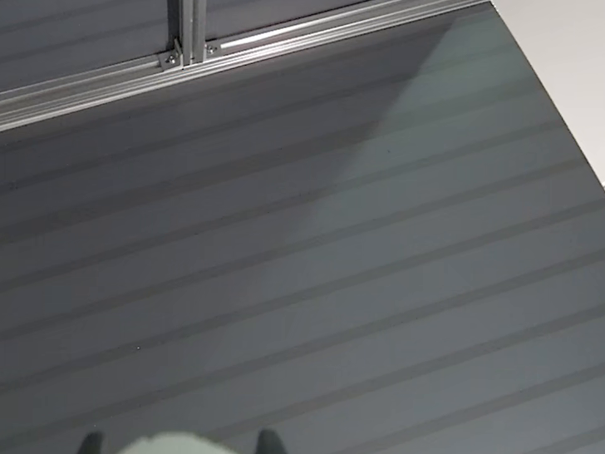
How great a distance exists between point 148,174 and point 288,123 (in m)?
0.21

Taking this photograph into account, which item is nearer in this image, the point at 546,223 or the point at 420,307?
the point at 420,307

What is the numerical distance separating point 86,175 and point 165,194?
4.41 inches

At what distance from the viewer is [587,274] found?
31.86 inches

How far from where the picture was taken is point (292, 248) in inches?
29.50

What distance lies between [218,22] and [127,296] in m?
0.36

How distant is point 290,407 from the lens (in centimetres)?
69.9

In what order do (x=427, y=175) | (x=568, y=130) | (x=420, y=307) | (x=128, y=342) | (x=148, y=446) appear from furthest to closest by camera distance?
(x=568, y=130) > (x=427, y=175) > (x=420, y=307) > (x=128, y=342) > (x=148, y=446)

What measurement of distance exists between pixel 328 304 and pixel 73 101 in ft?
1.41

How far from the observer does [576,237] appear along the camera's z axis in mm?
821

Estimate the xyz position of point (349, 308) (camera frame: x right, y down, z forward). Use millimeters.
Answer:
(49, 90, 742)

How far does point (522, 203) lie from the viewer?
2.694ft

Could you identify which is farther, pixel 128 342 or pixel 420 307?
pixel 420 307

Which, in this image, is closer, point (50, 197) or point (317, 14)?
point (50, 197)

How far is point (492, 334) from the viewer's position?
0.77m

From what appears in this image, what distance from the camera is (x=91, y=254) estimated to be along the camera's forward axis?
69.6 centimetres

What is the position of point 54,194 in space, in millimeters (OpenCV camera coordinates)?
(-335, -39, 707)

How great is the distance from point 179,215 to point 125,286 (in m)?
0.11

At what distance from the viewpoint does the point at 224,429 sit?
67.8 cm

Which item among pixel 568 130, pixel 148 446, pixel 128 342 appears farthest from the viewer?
pixel 568 130

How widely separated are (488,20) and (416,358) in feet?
1.60

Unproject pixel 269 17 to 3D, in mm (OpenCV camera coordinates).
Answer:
(-48, -280, 780)

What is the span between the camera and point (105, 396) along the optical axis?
66.0 centimetres
